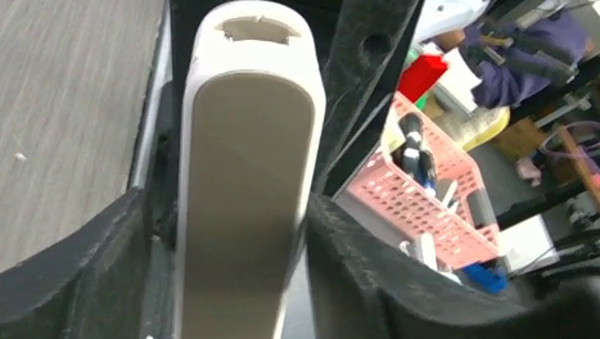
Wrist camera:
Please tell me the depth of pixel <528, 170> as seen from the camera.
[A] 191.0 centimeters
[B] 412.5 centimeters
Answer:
B
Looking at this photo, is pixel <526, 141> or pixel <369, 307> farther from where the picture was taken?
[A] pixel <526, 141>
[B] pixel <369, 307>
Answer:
A
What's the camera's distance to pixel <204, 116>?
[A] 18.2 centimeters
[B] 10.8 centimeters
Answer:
B
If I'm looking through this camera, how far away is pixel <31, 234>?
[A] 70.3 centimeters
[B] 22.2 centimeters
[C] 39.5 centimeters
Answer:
C
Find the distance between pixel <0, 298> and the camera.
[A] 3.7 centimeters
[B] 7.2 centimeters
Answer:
B
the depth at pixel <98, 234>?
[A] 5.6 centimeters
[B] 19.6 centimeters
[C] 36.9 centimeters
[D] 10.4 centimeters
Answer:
D
